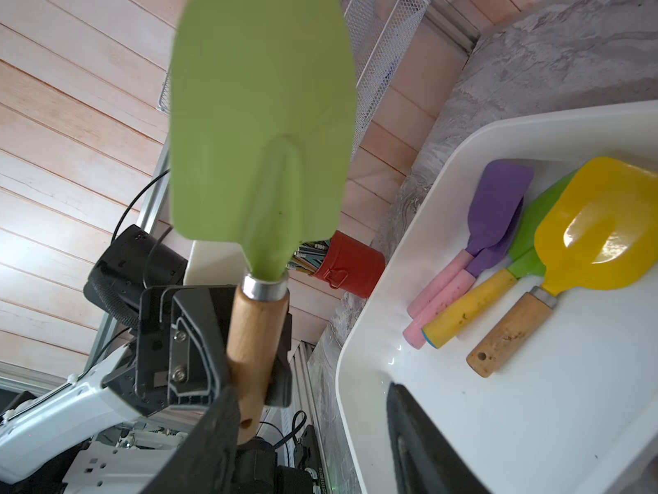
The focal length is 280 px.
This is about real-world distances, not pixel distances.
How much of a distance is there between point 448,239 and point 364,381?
203 mm

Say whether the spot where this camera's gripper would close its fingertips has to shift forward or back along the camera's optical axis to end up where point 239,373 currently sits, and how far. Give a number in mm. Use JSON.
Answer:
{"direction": "forward", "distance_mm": 23}

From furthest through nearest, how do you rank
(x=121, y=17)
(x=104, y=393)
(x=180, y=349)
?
(x=121, y=17), (x=104, y=393), (x=180, y=349)

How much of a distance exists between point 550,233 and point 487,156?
12.5 cm

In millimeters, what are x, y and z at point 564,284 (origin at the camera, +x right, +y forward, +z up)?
(184, 225, -27)

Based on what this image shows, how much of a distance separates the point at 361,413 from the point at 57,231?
0.643m

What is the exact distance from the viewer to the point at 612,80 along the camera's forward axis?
0.903 feet

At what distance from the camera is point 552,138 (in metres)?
0.256

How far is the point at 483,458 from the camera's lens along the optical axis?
249 millimetres

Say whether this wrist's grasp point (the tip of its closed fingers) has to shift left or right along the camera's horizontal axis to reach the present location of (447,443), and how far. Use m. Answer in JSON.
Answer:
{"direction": "right", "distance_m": 0.031}

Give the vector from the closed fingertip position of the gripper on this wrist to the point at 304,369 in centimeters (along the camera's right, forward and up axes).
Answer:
(-5.3, 52.1, -20.6)

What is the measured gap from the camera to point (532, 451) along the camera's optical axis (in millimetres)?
220

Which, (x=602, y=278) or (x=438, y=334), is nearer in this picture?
(x=602, y=278)

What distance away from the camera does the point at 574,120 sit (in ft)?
0.737

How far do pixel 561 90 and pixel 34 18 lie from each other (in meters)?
0.785

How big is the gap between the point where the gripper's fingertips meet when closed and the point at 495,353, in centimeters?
21.1

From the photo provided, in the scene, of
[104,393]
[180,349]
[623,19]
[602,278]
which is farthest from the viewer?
[623,19]

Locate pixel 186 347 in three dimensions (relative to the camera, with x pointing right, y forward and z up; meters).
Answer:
(-0.078, 0.146, -0.050)

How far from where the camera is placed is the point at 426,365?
33.8 cm

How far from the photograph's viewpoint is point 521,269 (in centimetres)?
26.5

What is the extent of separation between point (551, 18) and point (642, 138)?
0.922 ft

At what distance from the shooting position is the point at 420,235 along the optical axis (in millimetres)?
348

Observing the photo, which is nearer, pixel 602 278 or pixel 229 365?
pixel 229 365

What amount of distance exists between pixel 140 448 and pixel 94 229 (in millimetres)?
400

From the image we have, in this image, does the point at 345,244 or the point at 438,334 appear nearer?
the point at 438,334

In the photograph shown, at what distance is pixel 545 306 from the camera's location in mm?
232

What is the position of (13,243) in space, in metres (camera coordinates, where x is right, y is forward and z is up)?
(-0.621, 0.510, 0.005)
